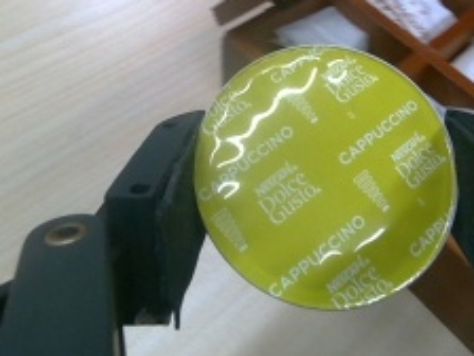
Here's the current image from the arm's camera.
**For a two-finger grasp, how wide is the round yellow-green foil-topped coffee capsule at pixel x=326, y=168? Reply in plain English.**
A grasp on the round yellow-green foil-topped coffee capsule at pixel x=326, y=168 requires a jaw opening of about 46 millimeters.

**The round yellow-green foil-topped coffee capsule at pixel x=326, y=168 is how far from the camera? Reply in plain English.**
From the viewpoint of this photo, the round yellow-green foil-topped coffee capsule at pixel x=326, y=168 is 81 millimeters away.

